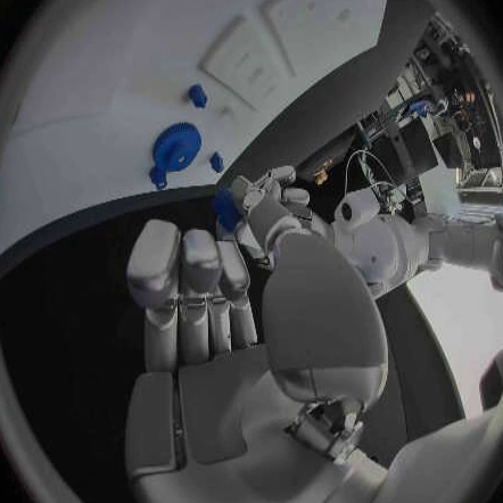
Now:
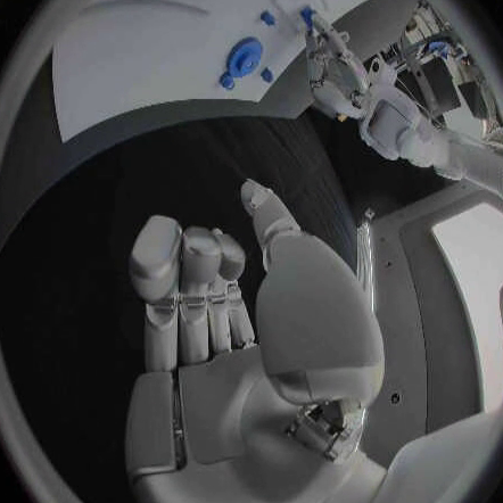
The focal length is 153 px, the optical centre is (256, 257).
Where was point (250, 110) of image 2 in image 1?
[208, 192]
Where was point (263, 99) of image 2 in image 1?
[221, 180]
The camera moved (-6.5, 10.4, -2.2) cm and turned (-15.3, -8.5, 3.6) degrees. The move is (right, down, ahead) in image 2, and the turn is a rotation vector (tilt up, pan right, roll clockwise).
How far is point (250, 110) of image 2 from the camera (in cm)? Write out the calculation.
In image 1: (208, 192)
Lens distortion: too large to triangulate
Depth by eye ≈ 33.9 cm
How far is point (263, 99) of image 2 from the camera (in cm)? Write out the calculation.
In image 1: (221, 180)
Lens distortion: too large to triangulate
Depth by eye ≈ 32.2 cm
